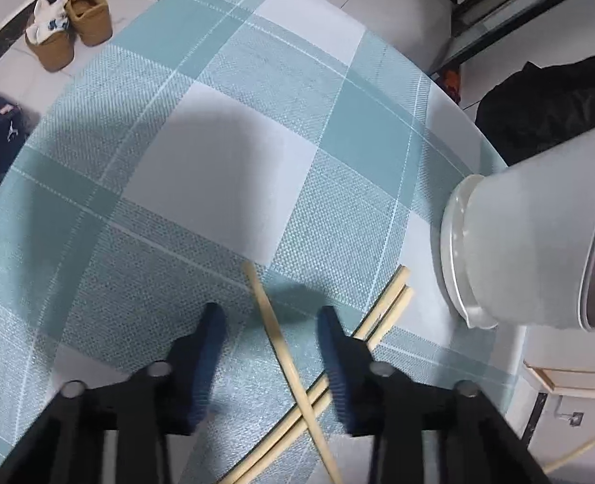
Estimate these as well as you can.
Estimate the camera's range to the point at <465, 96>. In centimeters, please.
about 85.4 centimeters

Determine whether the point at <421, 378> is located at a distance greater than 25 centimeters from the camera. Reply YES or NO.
NO

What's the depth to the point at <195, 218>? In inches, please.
about 4.8 inches

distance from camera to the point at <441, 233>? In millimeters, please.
about 179 millimeters

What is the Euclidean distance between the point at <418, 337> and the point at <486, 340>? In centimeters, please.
about 9.7 centimeters

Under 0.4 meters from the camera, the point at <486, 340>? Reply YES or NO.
YES

